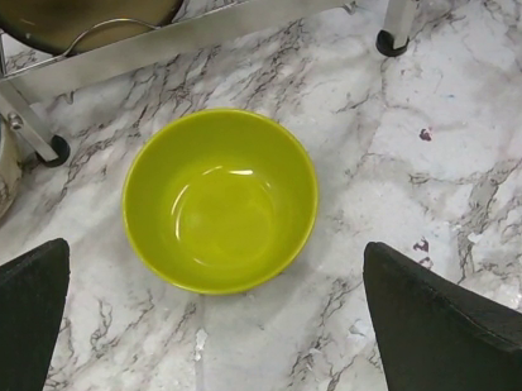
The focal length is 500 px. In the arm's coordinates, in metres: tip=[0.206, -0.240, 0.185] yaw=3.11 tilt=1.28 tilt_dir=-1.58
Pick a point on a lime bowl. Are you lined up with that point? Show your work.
Lime bowl: at (219, 201)
Where the gripper would land if lowered straight down: (253, 331)
Error right in the picture ≈ -0.021 m
Error up in the picture ≈ 0.082 m
Picture right, in the arm's axes = (cos(yaw), sin(yaw)) = (cos(3.11), sin(3.11)) = (-1.000, 0.032)
Picture up, in the arm's axes = (-sin(yaw), cos(yaw)) = (-0.032, -1.000)
Move = error right × picture right + error up × picture up = -0.021 × (-1.000, 0.032) + 0.082 × (-0.032, -1.000) = (0.018, -0.083) m
Goal = tip + move = (0.206, -0.240) + (0.018, -0.083) = (0.224, -0.323) m
Distance to move = √(0.018² + (-0.083)²) = 0.085 m
Lined up (within 0.02 m)? 0.085 ≥ 0.02, so no
